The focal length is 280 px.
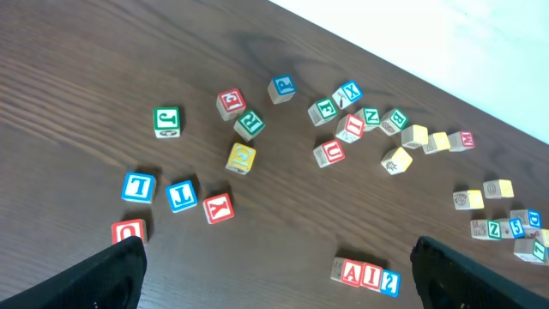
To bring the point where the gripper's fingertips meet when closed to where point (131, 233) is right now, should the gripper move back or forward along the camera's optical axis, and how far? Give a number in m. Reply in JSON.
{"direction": "forward", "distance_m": 0.207}

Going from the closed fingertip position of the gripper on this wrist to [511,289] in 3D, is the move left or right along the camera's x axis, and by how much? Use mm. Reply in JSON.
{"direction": "right", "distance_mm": 51}

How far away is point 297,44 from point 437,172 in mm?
331

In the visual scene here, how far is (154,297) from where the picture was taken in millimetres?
318

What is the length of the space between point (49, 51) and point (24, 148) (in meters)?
0.13

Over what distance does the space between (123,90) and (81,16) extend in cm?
12.1

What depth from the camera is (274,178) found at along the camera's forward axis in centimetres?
39.7

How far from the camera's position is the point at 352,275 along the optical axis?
1.186 ft

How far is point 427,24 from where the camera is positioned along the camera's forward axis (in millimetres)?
430

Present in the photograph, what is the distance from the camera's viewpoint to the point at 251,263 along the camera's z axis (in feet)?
1.18

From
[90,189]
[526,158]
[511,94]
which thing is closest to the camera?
[90,189]

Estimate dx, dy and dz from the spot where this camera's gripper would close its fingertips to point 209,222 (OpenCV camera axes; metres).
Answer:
(-0.081, 0.049, 0.244)

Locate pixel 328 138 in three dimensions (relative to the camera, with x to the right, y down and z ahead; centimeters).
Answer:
(8.3, -2.5, 44.1)

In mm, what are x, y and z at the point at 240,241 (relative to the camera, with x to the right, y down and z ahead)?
(-47, 113, 362)

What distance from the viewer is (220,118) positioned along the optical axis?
39.6cm

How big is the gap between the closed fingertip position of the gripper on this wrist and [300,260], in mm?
306

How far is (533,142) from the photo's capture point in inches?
23.07

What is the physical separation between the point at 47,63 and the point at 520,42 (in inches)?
26.02

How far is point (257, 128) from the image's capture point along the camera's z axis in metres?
0.38

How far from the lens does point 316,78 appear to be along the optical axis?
0.46m

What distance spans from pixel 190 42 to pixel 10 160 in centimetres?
26.4

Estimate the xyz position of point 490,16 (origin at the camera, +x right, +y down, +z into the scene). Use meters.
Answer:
(0.303, -0.196, 0.392)

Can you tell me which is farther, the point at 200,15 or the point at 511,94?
the point at 511,94

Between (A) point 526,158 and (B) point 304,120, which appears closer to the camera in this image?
(B) point 304,120

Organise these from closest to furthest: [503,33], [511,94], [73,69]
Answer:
1. [73,69]
2. [503,33]
3. [511,94]

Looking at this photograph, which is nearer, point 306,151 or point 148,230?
point 148,230

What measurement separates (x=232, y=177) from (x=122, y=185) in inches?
5.34
